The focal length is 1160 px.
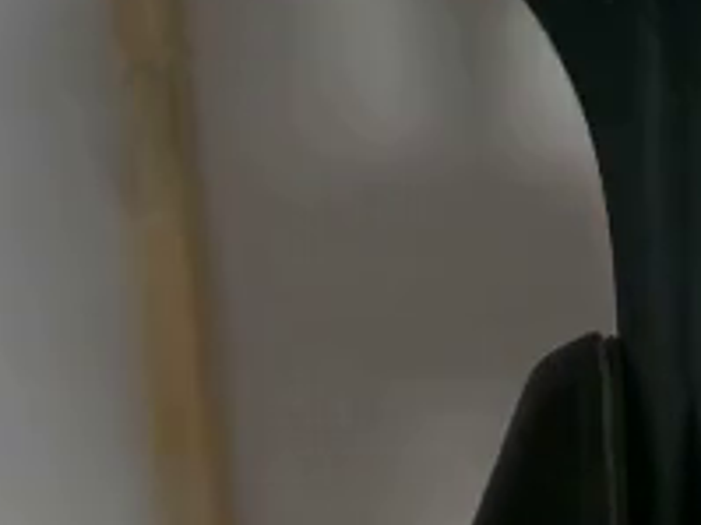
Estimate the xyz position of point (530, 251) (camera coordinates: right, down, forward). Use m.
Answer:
(0.035, -0.002, 0.227)

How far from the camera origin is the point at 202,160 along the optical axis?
23.4 centimetres

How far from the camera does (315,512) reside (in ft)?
0.751

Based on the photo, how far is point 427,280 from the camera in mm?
229

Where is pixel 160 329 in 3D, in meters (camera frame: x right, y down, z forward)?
(-0.035, 0.014, 0.234)

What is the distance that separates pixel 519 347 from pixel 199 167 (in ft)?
0.229

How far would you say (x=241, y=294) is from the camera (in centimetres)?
23.6

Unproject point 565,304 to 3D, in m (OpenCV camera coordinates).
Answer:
(0.042, 0.008, 0.226)

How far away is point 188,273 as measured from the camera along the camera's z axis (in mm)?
234

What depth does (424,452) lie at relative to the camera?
0.747 ft

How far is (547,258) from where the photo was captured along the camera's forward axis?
0.227 meters

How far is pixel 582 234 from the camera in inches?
8.93

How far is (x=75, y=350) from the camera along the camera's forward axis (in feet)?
0.775
